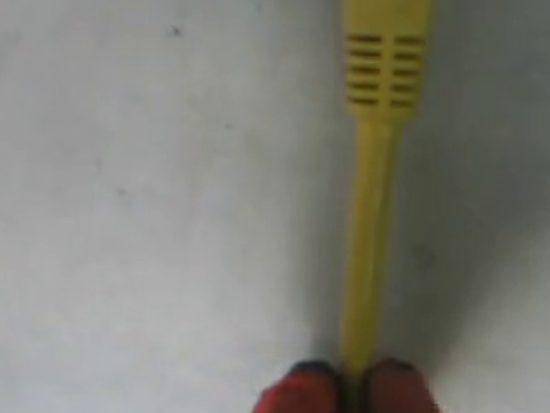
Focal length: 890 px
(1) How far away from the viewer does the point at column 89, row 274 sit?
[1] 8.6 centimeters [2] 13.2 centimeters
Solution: 2
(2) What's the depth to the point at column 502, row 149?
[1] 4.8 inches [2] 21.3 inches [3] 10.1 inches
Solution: 1
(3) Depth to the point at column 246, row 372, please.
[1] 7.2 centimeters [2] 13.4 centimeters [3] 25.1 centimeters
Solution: 2
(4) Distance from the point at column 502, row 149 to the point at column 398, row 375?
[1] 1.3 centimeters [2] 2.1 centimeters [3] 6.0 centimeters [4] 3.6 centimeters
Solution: 4
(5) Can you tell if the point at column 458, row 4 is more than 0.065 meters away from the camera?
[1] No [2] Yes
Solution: 2
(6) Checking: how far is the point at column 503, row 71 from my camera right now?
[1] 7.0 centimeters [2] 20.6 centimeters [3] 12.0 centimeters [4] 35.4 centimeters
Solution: 3
